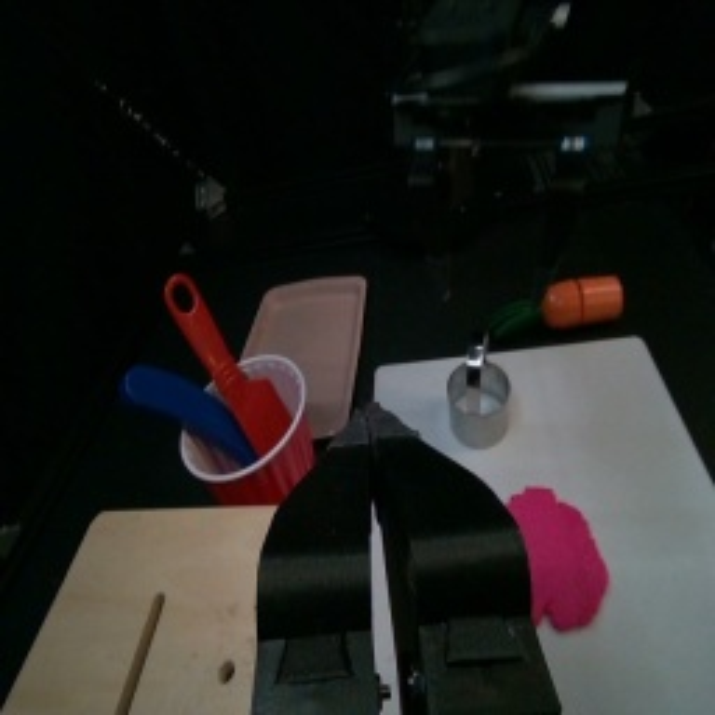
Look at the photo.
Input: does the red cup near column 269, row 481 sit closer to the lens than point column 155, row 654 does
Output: nope
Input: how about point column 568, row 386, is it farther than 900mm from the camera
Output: nope
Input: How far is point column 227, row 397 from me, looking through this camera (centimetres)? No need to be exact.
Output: Point column 227, row 397 sits about 36cm away.
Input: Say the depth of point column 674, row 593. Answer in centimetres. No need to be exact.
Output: 30cm or so.
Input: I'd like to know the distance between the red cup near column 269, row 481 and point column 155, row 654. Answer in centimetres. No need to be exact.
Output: approx 11cm
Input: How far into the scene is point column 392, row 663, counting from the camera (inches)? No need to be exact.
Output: Estimated at 12in.
